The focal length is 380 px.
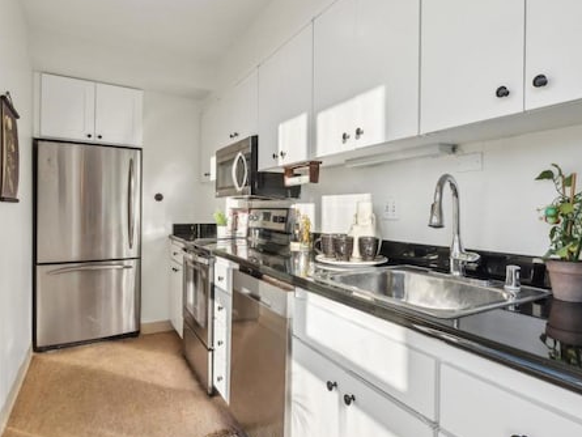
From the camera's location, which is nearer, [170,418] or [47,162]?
[170,418]

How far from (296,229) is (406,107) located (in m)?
1.24

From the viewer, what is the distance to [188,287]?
291 centimetres

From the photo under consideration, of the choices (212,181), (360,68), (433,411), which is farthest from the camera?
(212,181)

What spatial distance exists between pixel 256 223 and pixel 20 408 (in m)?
1.87

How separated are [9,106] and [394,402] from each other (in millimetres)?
2506

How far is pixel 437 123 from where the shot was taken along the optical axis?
49.7 inches

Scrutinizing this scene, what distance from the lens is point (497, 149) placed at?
4.66 ft

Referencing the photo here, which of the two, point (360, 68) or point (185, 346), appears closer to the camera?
point (360, 68)

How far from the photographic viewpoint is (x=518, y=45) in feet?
3.32

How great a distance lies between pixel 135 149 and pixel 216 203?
90 cm

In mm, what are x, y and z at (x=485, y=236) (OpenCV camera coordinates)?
(774, 69, 1466)

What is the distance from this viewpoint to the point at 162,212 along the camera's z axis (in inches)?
154

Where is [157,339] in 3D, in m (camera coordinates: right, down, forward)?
(-1.22, 1.12, 3.63)

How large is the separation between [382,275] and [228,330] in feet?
3.16

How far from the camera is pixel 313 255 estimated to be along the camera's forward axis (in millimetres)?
2148

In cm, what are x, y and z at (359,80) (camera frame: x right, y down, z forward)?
(30, -60, 162)

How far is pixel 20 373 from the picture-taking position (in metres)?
2.68

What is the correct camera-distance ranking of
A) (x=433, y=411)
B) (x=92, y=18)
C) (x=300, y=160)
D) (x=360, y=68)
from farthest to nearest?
1. (x=92, y=18)
2. (x=300, y=160)
3. (x=360, y=68)
4. (x=433, y=411)

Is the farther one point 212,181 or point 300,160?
point 212,181

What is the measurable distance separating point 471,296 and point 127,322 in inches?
126

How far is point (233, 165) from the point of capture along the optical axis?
284cm

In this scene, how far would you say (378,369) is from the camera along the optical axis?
1.07 metres
